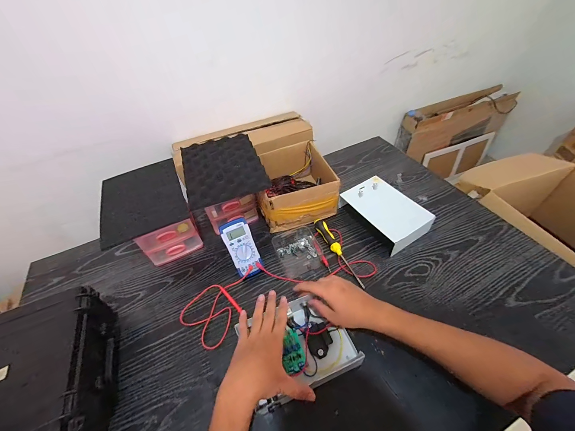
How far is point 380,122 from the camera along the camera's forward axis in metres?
2.176

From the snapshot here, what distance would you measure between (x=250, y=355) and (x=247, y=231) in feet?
0.921

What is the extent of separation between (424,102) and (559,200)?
1.158 m

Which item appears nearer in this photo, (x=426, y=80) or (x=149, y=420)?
(x=149, y=420)

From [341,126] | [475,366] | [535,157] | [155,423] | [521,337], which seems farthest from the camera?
[341,126]

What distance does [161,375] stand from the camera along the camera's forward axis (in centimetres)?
48.6

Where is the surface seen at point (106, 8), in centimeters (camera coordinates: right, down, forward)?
(-79.8, -91.0, 109.3)

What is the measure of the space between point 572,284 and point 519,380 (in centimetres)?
40.2

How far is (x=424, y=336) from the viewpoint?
0.415 metres

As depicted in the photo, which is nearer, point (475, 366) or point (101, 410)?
point (475, 366)

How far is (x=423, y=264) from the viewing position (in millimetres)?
603

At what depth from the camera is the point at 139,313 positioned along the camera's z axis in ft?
1.852

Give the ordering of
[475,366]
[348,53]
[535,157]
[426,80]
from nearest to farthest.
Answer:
[475,366] → [535,157] → [426,80] → [348,53]

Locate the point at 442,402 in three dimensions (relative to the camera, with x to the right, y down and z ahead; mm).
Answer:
(253, 305, 404)

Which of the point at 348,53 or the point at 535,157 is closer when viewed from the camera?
the point at 535,157

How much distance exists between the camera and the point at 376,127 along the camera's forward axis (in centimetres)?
225.4

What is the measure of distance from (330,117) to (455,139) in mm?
1193

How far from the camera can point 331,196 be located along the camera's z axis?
2.144 feet

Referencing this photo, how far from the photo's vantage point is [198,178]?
619mm

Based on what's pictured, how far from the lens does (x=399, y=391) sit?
17.49 inches

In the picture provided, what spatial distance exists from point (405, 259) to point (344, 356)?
280 millimetres

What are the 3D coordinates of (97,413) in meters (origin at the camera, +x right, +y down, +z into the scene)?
(-0.336, 0.353, 0.441)

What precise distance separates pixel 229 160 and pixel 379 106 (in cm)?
189.3
